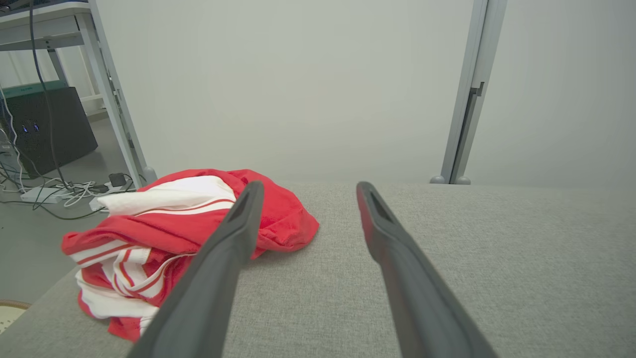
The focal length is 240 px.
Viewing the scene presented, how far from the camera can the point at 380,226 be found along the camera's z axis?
0.256 feet

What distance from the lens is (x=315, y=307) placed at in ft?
0.723

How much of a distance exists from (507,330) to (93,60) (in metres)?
1.114

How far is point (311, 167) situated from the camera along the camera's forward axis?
0.761 m

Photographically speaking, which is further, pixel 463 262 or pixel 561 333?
pixel 463 262

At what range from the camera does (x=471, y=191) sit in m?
0.396

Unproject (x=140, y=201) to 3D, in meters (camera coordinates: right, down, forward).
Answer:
(-0.179, 0.028, 0.244)

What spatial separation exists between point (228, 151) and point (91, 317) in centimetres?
60.0

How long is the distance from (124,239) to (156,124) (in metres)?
0.698

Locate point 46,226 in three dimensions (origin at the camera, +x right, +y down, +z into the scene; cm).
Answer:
(-124.4, 24.6, 105.3)

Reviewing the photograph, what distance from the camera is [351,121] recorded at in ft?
2.224

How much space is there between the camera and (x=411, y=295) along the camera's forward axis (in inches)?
2.37

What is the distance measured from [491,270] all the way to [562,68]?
2.002 ft

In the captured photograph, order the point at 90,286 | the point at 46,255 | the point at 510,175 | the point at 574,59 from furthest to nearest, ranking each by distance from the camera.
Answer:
the point at 46,255, the point at 510,175, the point at 574,59, the point at 90,286

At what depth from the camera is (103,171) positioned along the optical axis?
1.426m

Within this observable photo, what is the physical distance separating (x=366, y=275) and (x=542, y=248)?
20.6 cm

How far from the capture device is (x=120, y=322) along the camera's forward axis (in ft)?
0.679

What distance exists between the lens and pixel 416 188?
41.5 cm

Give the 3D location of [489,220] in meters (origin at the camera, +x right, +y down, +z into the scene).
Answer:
(0.230, 0.062, 0.318)

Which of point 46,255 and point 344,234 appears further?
point 46,255

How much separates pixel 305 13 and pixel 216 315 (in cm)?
66.9

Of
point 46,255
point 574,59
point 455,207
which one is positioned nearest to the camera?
point 455,207

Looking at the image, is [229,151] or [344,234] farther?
[229,151]
